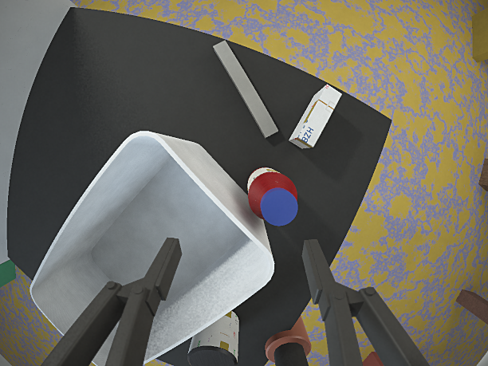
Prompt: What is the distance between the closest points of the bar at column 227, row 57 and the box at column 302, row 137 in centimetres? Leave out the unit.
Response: 2.1

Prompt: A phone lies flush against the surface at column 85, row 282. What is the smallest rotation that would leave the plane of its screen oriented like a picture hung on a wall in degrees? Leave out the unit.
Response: 0

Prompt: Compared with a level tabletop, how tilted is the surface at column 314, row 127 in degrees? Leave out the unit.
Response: 0

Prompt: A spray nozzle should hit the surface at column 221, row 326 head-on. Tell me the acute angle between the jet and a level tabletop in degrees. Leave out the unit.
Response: 0

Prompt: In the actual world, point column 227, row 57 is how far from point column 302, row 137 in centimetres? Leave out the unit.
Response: 16.5

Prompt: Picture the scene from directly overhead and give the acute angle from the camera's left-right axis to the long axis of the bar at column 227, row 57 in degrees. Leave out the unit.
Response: 61

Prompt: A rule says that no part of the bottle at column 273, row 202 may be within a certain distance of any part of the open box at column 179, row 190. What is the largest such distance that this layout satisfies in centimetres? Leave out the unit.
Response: 0.5

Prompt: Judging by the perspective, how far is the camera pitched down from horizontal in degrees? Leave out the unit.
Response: 83

